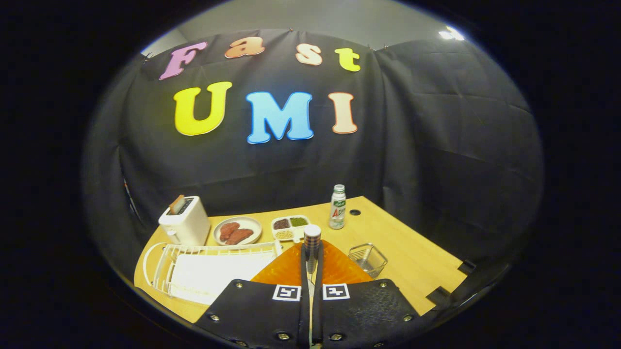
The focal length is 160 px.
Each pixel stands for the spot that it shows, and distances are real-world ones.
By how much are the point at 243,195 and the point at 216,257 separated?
0.419 metres

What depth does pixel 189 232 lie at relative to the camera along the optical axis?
0.370m

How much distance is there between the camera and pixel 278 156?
788mm

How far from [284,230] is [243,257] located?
7.78 inches

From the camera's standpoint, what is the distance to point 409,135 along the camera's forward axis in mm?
848

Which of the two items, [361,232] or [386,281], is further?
[361,232]

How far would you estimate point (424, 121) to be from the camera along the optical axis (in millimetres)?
721

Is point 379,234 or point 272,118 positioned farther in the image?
point 272,118

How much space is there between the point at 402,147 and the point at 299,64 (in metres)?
0.882

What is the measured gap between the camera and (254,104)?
0.667 meters

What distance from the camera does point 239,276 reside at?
33.7cm

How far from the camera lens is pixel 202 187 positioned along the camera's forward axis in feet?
2.158

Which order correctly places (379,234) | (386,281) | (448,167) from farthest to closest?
(448,167), (379,234), (386,281)

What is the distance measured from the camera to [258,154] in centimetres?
74.4

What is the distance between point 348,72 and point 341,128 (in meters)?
0.483

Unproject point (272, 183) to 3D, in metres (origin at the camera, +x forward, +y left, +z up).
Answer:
(0.807, 0.218, -0.016)

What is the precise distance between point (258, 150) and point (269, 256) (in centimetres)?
55.6

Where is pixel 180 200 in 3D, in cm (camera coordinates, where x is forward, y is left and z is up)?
(44.3, 51.1, -8.6)

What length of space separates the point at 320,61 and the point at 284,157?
2.467ft

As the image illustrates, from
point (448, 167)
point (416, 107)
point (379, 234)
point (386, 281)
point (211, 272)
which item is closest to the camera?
point (386, 281)

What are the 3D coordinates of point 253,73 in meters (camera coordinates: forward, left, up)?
(0.605, 0.325, 0.653)

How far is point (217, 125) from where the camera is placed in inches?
24.32
